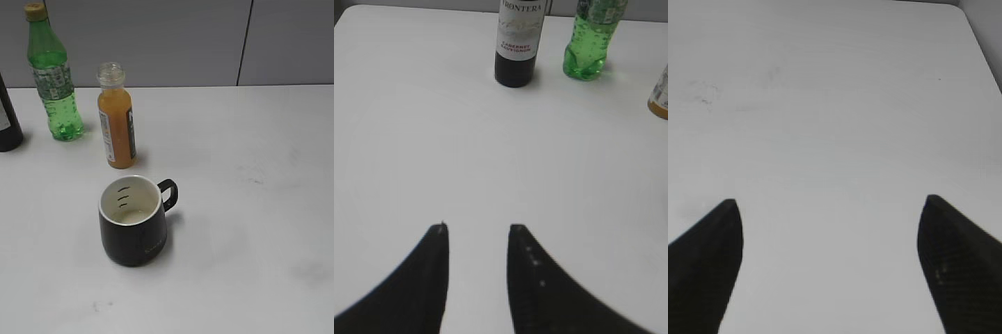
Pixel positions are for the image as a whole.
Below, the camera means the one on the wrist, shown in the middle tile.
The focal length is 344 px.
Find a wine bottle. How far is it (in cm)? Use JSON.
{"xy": [518, 38], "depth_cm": 46.8}
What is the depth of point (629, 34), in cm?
62.7
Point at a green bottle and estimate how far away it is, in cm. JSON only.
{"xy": [592, 38], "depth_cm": 49.3}
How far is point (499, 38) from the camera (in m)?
0.489
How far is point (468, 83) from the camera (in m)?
0.542
